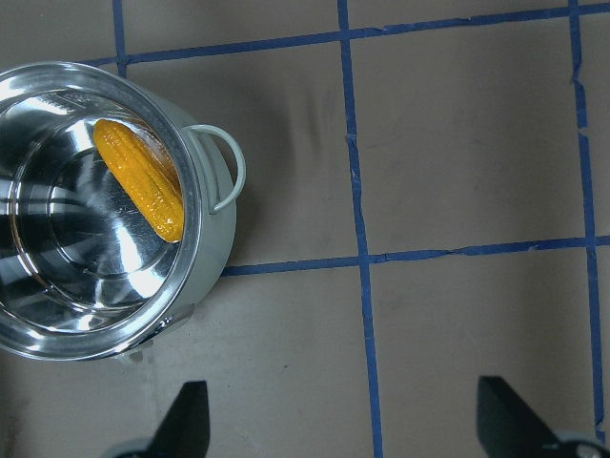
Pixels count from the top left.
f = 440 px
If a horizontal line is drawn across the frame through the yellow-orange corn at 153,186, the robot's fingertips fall below it.
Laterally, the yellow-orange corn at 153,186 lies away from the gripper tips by 15.4cm left.
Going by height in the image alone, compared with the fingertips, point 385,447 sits lower.
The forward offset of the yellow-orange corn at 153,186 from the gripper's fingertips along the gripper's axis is 25.3cm.
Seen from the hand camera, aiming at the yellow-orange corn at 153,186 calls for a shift up.
